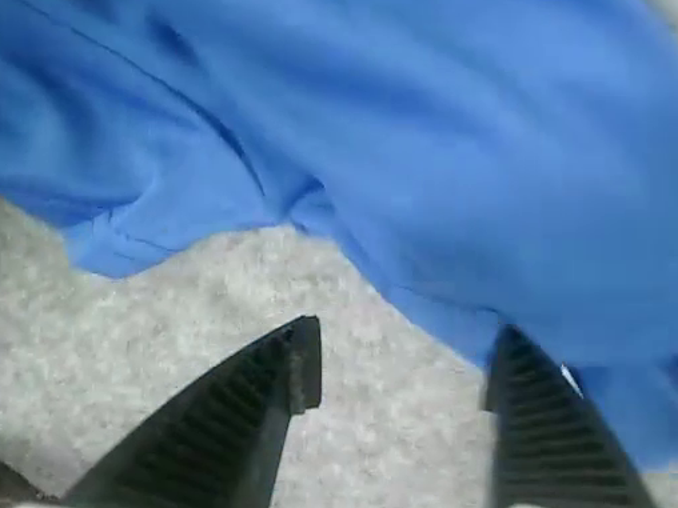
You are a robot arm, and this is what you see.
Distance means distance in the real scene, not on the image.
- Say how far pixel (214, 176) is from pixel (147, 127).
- They're about 2.3 cm apart.
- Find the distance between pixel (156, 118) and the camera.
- About 17.3 cm from the camera.
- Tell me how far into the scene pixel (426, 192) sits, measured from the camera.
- About 17.3 cm.
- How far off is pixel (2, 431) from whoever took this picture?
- Around 24.4 cm.
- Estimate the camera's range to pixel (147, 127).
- It's about 17.4 cm away.
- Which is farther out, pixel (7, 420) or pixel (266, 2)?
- My answer is pixel (7, 420).
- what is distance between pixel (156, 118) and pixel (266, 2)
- Just about 4.7 cm.
